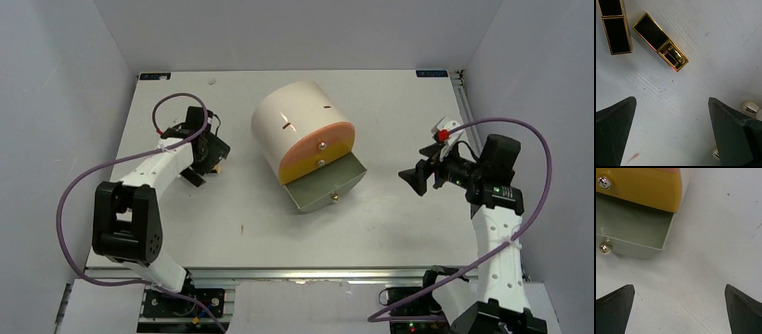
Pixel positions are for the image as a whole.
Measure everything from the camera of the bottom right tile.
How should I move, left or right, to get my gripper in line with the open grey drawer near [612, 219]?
left
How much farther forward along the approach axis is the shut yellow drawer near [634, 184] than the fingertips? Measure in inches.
7.1
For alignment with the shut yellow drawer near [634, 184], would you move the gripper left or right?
left
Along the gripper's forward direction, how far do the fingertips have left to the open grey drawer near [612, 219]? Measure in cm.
23.2
